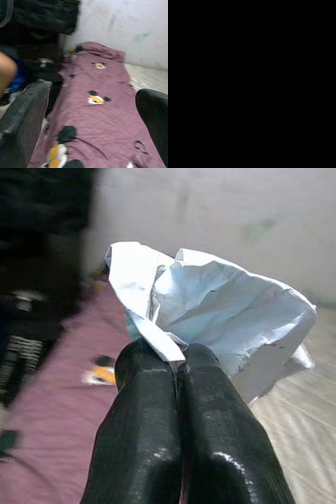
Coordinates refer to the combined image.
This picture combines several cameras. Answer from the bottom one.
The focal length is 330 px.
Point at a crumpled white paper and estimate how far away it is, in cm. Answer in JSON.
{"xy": [224, 318], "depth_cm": 11.2}
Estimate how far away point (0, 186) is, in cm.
90.7
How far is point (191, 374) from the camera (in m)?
0.07
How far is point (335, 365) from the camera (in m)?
0.93
